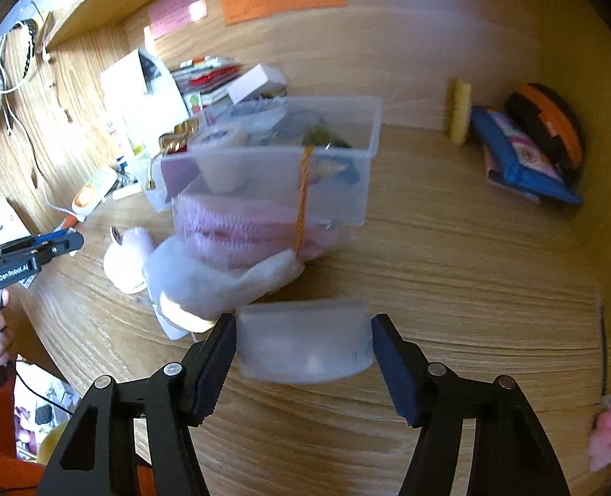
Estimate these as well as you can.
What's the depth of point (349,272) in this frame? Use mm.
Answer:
Depth: 185 mm.
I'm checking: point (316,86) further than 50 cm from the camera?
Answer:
no
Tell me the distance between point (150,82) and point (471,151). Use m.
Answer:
roughly 0.492 m
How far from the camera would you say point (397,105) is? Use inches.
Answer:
Roughly 13.5 in.
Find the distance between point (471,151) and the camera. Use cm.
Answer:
Depth: 29.6 cm.
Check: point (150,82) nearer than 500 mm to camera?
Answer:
yes
